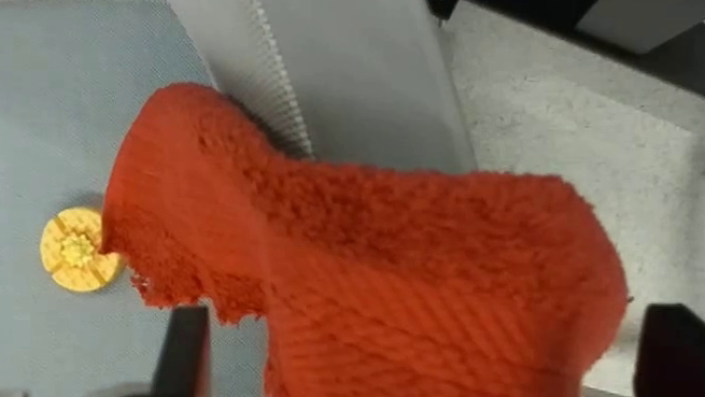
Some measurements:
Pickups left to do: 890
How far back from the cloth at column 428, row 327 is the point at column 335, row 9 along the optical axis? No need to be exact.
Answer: 3 cm
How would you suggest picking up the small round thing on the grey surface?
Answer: Grip it gently by its opposite edges, keeping clear of the raised middle.
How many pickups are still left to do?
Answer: 890 pickups
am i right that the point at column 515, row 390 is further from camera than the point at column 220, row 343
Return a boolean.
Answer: false
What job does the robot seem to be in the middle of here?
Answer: Moving a red cloth
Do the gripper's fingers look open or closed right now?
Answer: Open
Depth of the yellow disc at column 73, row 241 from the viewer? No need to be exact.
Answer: 65 cm
